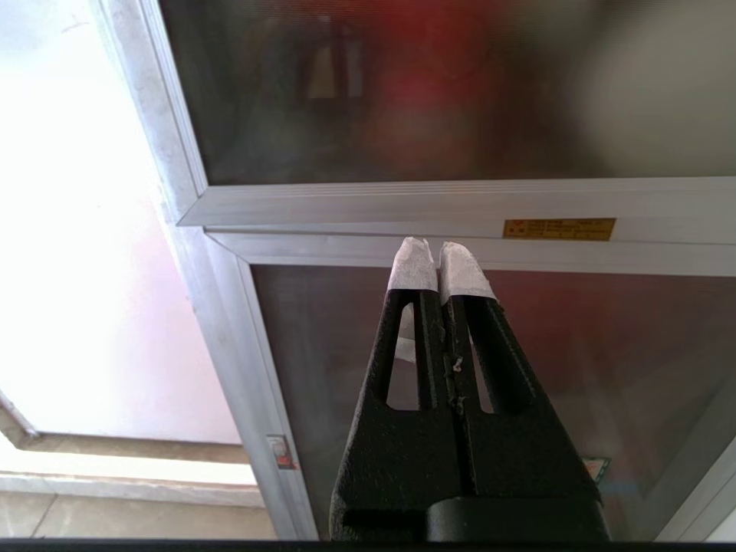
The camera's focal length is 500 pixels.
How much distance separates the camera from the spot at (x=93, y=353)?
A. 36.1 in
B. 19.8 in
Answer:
A
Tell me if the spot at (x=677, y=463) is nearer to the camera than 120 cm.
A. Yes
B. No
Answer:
A
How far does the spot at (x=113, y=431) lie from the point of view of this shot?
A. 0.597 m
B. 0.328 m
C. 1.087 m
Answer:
C
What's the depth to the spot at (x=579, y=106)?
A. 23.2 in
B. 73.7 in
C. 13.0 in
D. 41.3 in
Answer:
C
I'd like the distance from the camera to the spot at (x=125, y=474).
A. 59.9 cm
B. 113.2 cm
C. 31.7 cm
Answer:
B
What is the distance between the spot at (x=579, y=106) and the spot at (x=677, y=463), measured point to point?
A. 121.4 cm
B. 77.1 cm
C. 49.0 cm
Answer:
C
